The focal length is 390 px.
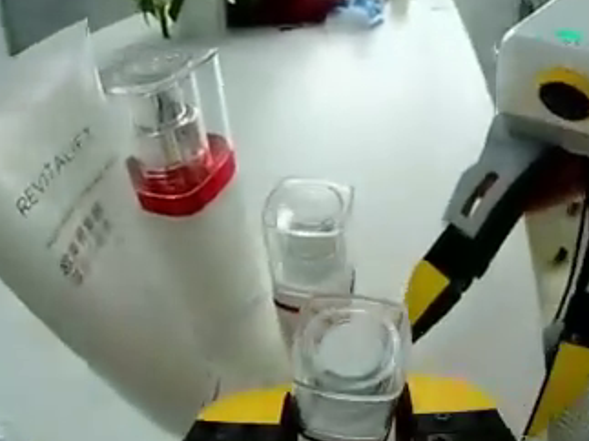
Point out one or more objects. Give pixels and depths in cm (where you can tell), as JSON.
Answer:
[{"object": "large white tube", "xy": [84, 221], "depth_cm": 8.9}, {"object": "red band", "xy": [183, 188]}, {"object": "small bottle", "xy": [351, 372], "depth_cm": 8.3}]

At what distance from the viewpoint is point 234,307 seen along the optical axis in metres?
0.169

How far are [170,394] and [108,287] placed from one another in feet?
0.195

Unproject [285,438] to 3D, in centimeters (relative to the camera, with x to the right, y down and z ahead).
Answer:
(-0.3, 5.1, 8.0)

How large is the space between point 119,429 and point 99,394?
0.091 feet

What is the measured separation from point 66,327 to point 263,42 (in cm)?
73.9

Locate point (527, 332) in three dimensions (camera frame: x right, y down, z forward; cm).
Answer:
(14.6, 7.3, 20.6)

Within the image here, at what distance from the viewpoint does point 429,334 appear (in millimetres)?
217

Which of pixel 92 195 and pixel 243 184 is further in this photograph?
pixel 243 184

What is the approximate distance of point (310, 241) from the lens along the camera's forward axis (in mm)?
120

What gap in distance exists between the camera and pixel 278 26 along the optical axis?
82.1cm

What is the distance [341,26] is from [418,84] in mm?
386

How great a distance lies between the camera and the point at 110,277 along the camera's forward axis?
9.9 cm

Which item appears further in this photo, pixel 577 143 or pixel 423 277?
pixel 423 277

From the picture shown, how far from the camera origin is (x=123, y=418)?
0.606 feet

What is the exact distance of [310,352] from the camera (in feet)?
0.291

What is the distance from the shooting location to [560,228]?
131.6 cm

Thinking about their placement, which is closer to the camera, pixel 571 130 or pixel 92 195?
pixel 92 195
